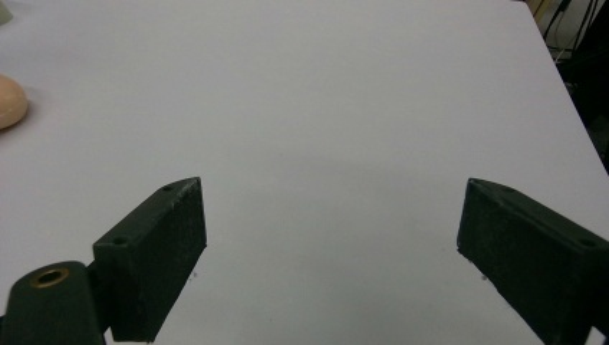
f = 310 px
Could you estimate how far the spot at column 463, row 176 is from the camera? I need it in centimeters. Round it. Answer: 18 cm
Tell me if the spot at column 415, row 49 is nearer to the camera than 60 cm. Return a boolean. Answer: True
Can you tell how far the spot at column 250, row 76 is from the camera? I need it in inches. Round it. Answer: 10 in
